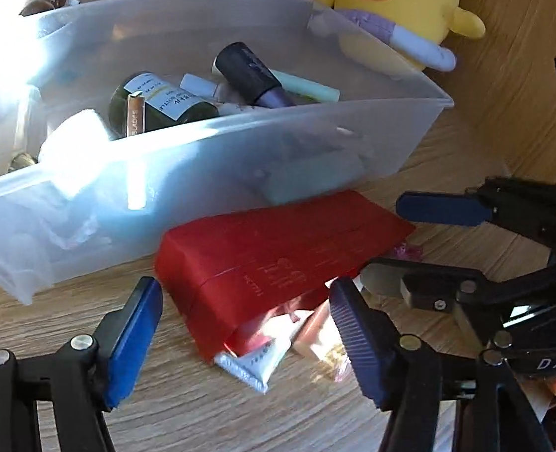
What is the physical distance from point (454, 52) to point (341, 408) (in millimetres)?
405

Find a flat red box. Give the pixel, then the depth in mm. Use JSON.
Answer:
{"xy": [276, 261], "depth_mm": 120}

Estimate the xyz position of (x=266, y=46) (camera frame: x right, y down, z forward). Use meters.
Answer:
(-0.007, -0.160, 0.240)

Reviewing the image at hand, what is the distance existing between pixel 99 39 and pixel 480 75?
1.331ft

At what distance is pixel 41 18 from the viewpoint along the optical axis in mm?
115

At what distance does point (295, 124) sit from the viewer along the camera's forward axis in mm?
106

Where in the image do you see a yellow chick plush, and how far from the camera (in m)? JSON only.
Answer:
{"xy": [400, 2], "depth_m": 0.225}

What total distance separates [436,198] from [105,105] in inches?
9.02

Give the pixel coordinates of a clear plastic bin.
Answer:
(420,116)

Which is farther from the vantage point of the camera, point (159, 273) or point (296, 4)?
point (296, 4)

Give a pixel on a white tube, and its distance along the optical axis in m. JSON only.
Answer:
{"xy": [251, 365], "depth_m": 0.113}

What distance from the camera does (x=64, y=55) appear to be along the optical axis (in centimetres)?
14.9

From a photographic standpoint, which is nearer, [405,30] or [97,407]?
[97,407]

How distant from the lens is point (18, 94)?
0.435 ft

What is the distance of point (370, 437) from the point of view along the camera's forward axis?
113 millimetres

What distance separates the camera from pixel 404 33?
0.747 feet

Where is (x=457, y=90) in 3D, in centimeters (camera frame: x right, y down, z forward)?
(24.2, -16.9, 32.0)

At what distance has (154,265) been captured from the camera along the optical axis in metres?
0.134

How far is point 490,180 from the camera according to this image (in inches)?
6.44

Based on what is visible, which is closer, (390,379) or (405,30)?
(390,379)

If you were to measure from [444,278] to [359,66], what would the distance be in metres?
0.180
